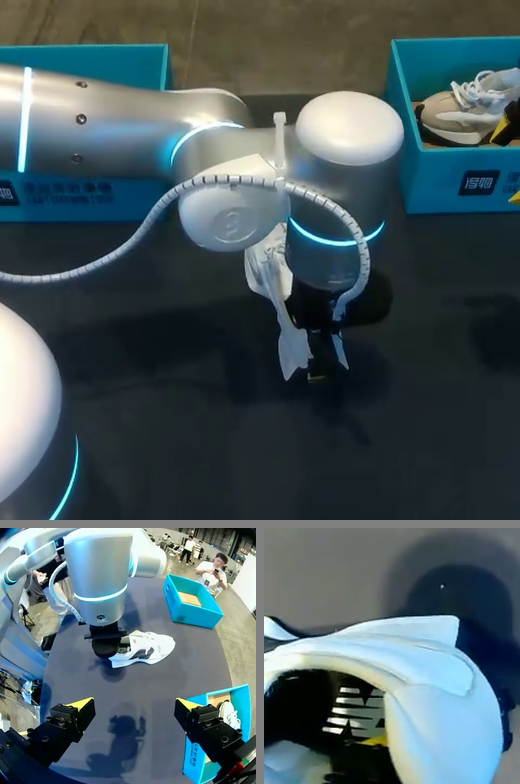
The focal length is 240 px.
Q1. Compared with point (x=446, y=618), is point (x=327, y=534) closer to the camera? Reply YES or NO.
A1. NO

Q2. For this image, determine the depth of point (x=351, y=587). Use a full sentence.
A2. Point (x=351, y=587) lies at roughly 16.8 centimetres from the camera.

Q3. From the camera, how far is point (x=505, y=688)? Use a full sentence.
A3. Point (x=505, y=688) is at a depth of 14.9 centimetres.

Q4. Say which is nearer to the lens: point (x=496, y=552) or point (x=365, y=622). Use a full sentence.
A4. Comparing how far point (x=496, y=552) and point (x=365, y=622) are from the camera, the nearer is point (x=496, y=552).

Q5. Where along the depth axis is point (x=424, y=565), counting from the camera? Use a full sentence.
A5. From the viewpoint of this photo, point (x=424, y=565) is 15.2 centimetres away.

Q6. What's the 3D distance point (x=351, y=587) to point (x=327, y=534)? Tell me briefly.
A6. Straight-line distance, point (x=351, y=587) to point (x=327, y=534): 4.9 centimetres.

